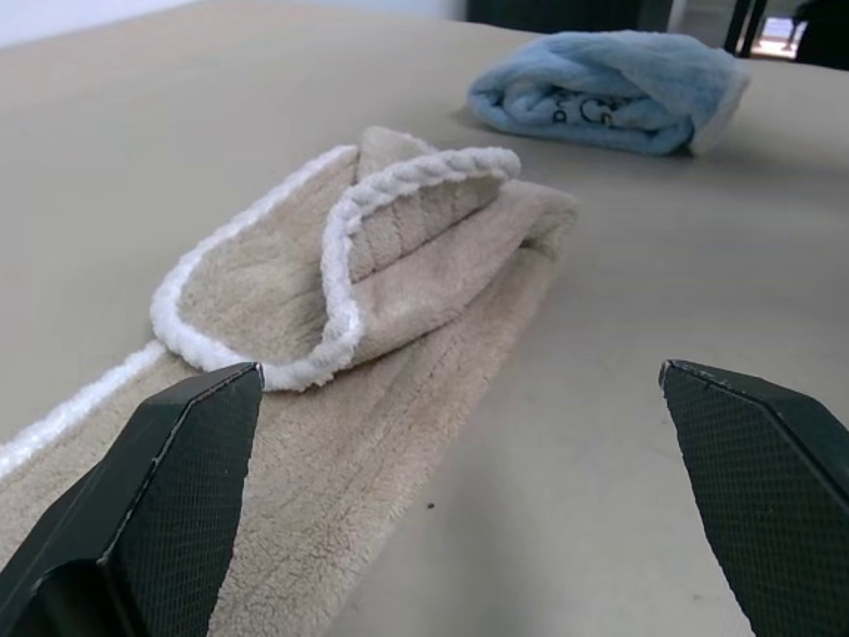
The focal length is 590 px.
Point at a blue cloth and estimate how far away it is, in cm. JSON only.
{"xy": [610, 95], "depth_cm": 34.6}
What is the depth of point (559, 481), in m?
0.161
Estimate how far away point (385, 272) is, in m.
0.208
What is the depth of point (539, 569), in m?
0.141
